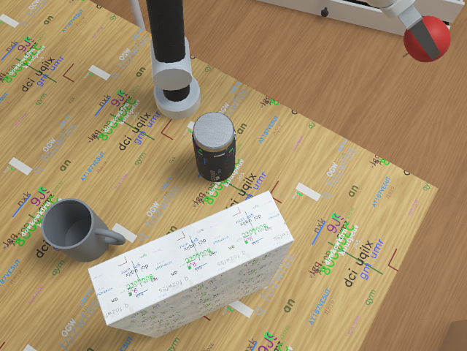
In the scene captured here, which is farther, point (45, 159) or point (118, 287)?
point (45, 159)

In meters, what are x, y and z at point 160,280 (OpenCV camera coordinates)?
(-0.066, 0.095, 0.429)

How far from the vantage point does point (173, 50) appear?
66.9cm

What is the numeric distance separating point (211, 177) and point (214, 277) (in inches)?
13.21

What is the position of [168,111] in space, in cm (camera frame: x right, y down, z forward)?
(-11.1, -10.8, 80.4)

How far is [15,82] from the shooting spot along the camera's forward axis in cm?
85.3

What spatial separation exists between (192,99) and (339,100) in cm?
92.7

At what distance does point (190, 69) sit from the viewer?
0.72 m

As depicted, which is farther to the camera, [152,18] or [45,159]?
[45,159]

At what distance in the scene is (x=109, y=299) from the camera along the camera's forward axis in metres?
0.42

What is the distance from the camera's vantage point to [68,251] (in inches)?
26.02

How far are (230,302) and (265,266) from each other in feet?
0.68

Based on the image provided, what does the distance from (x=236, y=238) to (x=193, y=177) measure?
358mm

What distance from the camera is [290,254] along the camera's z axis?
0.74 m

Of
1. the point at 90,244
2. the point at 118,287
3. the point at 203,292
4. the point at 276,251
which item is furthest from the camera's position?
the point at 90,244

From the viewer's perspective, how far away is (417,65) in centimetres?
166.7

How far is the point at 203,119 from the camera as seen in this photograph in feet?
2.22
